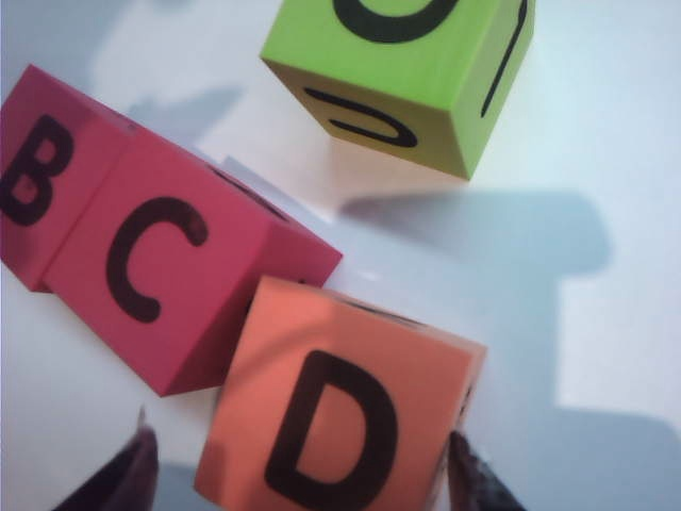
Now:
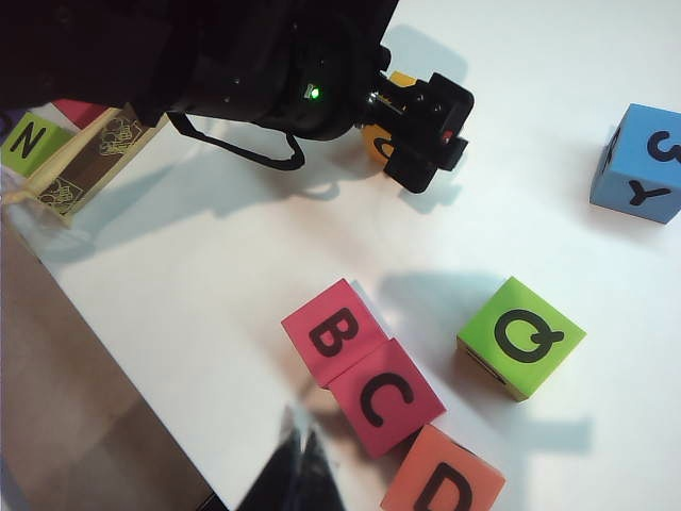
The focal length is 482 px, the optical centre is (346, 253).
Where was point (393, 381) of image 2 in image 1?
[161, 215]
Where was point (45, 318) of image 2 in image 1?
hidden
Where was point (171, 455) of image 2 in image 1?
hidden
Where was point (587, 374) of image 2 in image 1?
[586, 68]
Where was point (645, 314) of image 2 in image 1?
out of view
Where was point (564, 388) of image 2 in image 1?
[549, 115]
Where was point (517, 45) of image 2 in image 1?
out of view
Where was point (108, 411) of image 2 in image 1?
hidden
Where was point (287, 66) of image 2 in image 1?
moved
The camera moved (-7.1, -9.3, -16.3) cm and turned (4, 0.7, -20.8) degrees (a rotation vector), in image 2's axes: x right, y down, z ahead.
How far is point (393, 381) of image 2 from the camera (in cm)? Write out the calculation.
Match in image 1: (161, 215)
Lens distortion: small
Corrected for the turn = (161, 215) rotated by (-4, -0.7, 20.8) degrees = (175, 184)
Disparity in x = 175 - 393 = -218 px
Pixels from centre = 175 - 346 = -171 px
Depth = (focal length · move right - pixels from centre · move ahead) / disparity = (482 · (-7.1) - (-171) · (-16.3)) / (-218) = (-3422.2 - 2787.3) / (-218) = -6209.5 / (-218) = 28.5 cm
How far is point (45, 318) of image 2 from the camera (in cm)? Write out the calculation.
Match in image 1: hidden, so can't triangulate
Depth ≈ 131.6 cm
